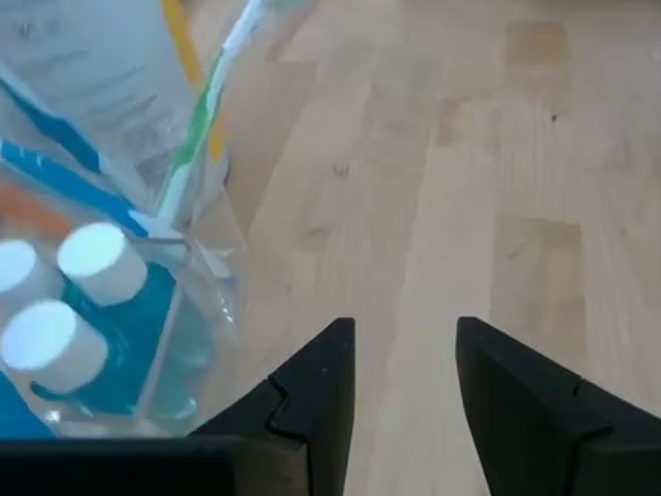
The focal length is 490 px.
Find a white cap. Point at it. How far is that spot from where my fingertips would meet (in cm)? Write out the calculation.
Where the fingertips would meet: pixel (403, 333), depth ≈ 11.0 cm
White cap: pixel (53, 348), depth ≈ 14.1 cm
Ahead = object depth - fingertip depth = 14.1 - 11.0 = 3.1 cm
Right of the fingertips ≈ -9.8 cm
Down from the fingertips ≈ 1.0 cm
Straight-line distance = √(ahead² + right² + down²) = √(3.1² + (-9.8)² + 1.0²) = 10.3 cm
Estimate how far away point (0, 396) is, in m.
0.13
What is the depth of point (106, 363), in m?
0.16
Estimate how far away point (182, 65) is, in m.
0.24
